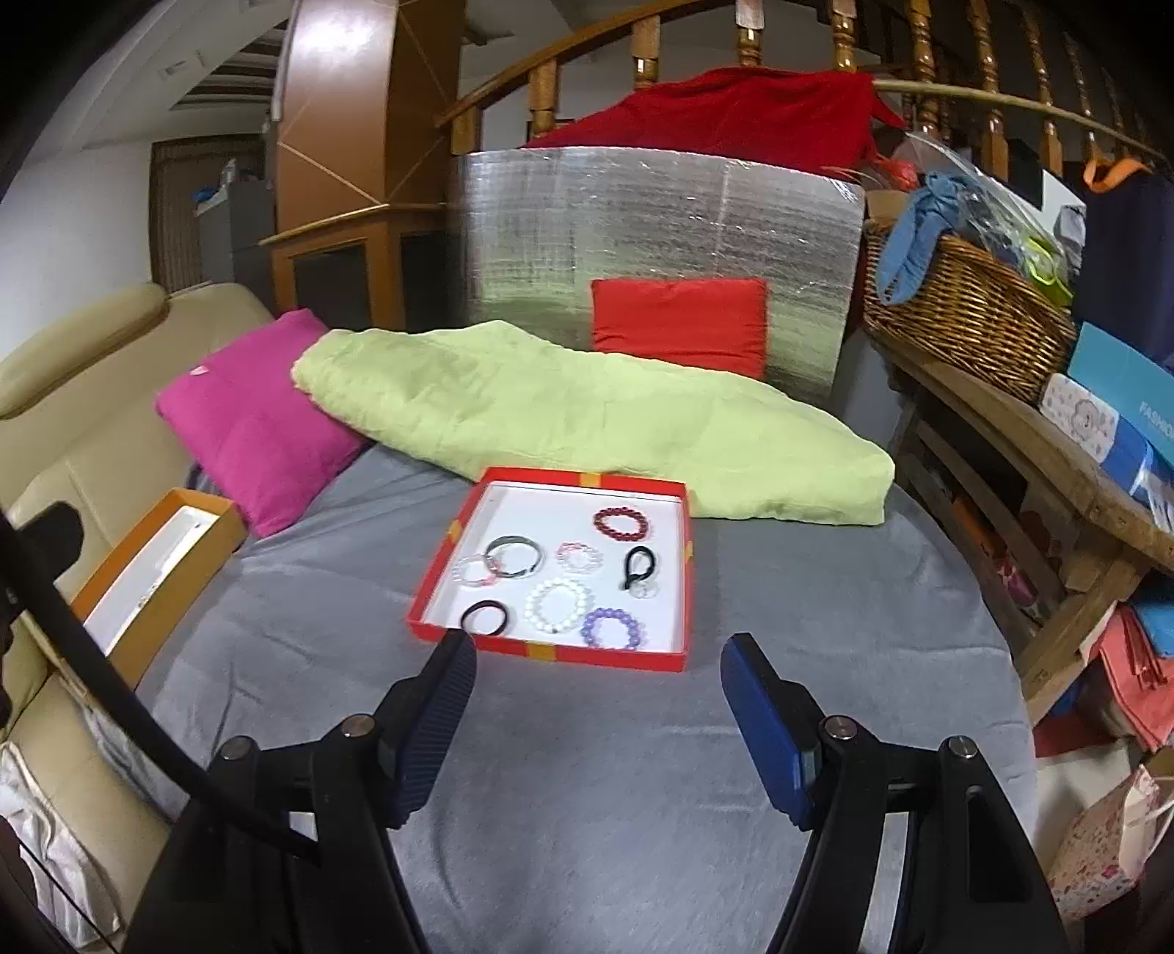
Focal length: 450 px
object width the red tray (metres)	0.281
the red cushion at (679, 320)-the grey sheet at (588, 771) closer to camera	grey sheet
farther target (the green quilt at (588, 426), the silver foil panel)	silver foil panel
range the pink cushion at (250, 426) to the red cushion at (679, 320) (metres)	0.878
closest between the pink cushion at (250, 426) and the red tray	red tray
